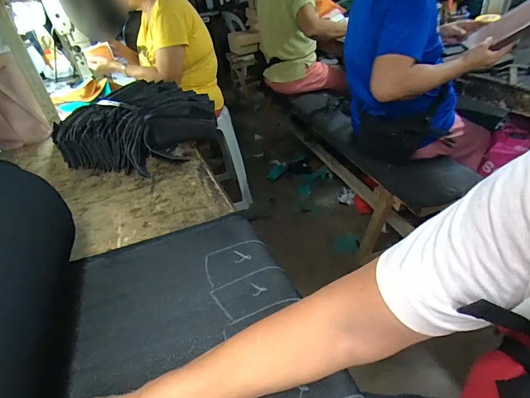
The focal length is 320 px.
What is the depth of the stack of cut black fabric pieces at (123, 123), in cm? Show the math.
Edges: (65, 161), (207, 95)
True span ≈ 43.7 cm
Span in pixels = √((207 - 65)² + (161 - 95)²) = 157 px
Distance = focal length × true span / span in pixels = 320 × 43.7 / 157 = 89.1 cm
